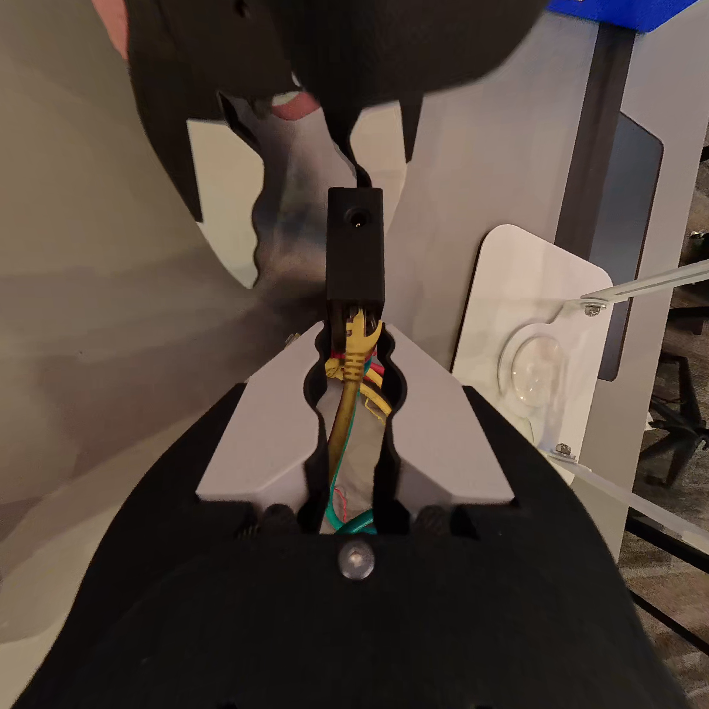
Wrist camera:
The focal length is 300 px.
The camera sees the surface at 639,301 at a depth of 0.315 metres.
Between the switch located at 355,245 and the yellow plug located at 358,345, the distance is 0.041 metres.
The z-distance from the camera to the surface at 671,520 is 0.160 metres.
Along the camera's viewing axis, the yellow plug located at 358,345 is 0.120 metres out.
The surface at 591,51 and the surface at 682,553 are 1.874 metres apart.
